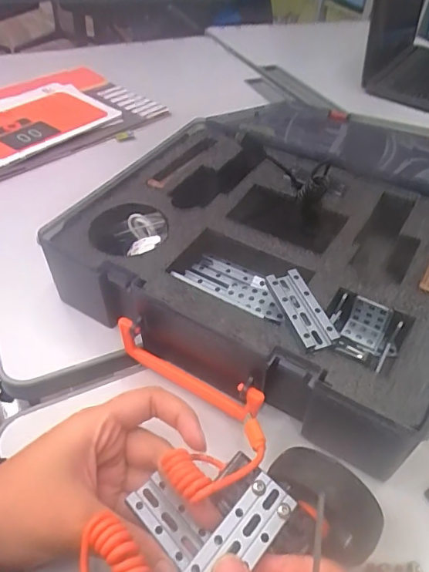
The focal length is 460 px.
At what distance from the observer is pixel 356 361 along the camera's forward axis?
28.3cm

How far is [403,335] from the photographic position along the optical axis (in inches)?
11.76

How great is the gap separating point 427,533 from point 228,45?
0.87 meters

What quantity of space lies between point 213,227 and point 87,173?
0.29m

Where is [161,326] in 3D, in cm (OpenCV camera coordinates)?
(-3.8, 2.9, 32.8)

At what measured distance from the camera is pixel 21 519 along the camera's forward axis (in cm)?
21.9

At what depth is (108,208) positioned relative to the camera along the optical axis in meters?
0.39

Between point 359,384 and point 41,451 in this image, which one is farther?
point 359,384

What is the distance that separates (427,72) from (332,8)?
201.0cm

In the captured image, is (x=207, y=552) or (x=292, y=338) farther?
(x=292, y=338)

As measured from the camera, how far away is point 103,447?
24.6cm

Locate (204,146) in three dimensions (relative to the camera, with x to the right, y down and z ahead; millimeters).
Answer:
(-10, -140, 460)

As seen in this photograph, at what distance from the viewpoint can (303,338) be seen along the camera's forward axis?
283mm

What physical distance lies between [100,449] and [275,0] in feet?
5.73

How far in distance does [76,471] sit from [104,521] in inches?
1.20

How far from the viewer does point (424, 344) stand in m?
0.29

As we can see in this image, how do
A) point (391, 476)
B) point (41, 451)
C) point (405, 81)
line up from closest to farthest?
point (41, 451) → point (391, 476) → point (405, 81)

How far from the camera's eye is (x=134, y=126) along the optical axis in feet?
2.04

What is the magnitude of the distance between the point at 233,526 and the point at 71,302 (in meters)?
0.23

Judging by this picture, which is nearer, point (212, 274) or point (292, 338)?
point (292, 338)

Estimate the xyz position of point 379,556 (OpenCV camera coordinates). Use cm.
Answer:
(9.5, 15.7, 26.5)

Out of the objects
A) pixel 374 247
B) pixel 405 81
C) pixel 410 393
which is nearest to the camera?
pixel 410 393

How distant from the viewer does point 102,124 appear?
0.61m
